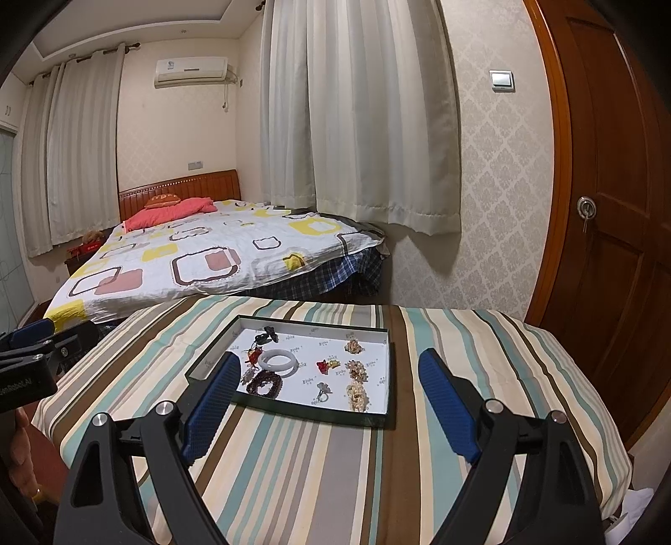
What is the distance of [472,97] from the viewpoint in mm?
619

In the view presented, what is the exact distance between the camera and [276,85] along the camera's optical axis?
52.83 inches

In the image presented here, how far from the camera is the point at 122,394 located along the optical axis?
0.34 meters

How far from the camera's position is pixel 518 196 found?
642 mm

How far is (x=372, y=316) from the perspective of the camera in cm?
59.5

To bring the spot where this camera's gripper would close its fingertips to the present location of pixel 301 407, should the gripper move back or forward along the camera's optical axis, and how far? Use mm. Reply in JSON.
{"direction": "forward", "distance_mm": 201}

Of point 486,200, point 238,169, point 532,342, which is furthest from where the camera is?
point 238,169

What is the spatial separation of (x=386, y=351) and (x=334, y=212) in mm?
980

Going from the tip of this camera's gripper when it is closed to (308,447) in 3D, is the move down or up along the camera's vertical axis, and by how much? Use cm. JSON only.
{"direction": "down", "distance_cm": 18.1}

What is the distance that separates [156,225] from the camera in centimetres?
180.4

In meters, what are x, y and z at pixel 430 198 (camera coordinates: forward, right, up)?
(0.828, 0.366, 0.317)

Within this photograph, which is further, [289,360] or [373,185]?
[373,185]

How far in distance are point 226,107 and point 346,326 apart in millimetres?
3035

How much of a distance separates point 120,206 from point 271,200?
178.6cm

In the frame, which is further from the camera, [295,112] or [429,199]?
[295,112]

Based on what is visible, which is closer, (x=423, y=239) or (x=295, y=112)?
(x=423, y=239)

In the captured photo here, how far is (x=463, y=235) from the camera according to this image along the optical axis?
0.86m

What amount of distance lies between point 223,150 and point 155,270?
2.35 meters

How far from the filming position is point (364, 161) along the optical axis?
3.301 ft

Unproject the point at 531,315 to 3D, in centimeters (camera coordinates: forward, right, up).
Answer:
(69.4, 72.3, -10.0)

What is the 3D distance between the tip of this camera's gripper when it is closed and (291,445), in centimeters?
25.6

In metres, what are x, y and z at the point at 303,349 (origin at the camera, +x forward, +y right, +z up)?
(0.496, -0.047, -0.123)

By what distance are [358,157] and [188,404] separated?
112.6 cm

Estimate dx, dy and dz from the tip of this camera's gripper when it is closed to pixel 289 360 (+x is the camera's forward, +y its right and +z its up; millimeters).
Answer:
(336, -72, -100)

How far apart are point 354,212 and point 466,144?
0.59m

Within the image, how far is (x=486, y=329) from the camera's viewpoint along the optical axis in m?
0.52

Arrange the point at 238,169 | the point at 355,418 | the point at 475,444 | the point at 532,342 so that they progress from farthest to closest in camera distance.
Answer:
the point at 238,169
the point at 532,342
the point at 355,418
the point at 475,444
